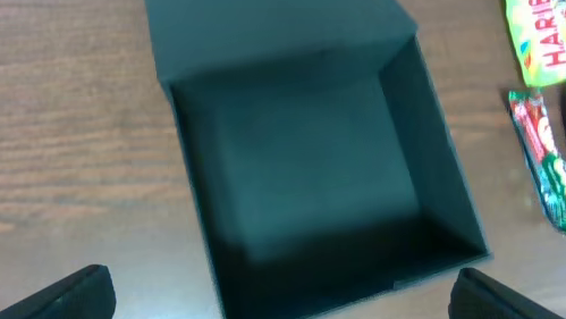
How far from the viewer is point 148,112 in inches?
12.82

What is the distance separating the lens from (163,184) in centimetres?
31.8

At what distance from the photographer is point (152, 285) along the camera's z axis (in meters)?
0.303

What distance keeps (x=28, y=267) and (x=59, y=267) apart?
0.92 inches

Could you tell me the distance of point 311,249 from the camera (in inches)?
12.82

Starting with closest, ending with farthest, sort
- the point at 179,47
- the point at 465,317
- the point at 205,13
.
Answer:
the point at 465,317 < the point at 179,47 < the point at 205,13

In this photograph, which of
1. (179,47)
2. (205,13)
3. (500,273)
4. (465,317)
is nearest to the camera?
(465,317)

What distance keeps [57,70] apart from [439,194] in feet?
1.141

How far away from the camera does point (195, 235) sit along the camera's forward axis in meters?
0.315

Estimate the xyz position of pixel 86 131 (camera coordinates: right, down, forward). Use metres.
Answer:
(-0.170, -0.025, 0.315)

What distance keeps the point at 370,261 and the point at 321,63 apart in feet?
0.587

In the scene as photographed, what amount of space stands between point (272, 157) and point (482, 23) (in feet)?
0.896

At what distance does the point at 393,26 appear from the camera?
285 millimetres

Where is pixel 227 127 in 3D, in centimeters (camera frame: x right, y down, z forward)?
(-5.0, -2.9, 33.3)

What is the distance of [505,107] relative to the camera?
0.380 metres

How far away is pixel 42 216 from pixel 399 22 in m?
0.328

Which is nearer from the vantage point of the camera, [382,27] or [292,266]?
[382,27]

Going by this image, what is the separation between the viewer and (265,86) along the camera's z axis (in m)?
0.311

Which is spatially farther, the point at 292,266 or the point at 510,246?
the point at 510,246

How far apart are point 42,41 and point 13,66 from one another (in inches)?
1.29

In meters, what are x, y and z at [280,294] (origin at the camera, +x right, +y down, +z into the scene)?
(-0.002, 0.115, 0.315)

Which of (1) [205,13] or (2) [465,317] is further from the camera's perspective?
(1) [205,13]

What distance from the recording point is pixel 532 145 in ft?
1.173
